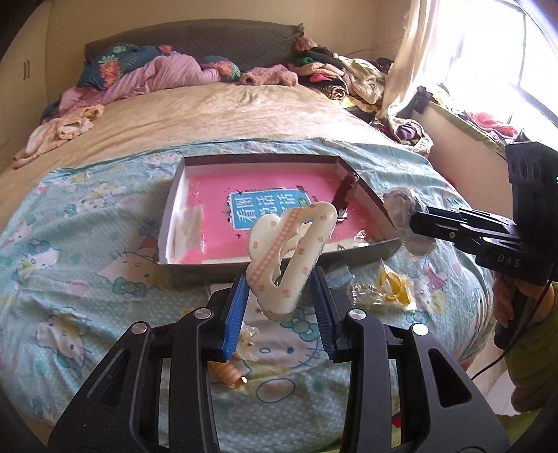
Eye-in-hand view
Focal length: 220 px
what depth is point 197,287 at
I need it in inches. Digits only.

8.1

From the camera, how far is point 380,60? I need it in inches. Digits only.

60.8

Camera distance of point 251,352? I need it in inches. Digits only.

6.8

